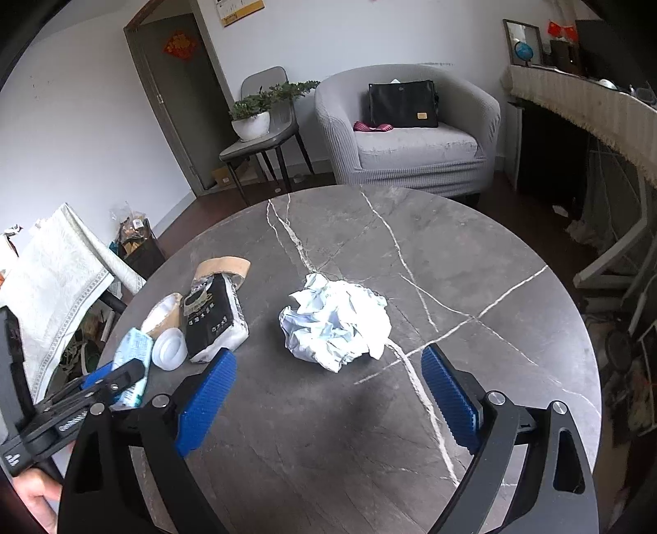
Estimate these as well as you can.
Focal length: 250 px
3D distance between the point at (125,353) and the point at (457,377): 24.9 cm.
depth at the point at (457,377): 8.1 cm.
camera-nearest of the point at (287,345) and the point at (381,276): The point at (287,345).
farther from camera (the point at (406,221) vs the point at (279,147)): The point at (279,147).
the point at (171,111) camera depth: 159.0 cm.
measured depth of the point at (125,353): 16.6 cm.
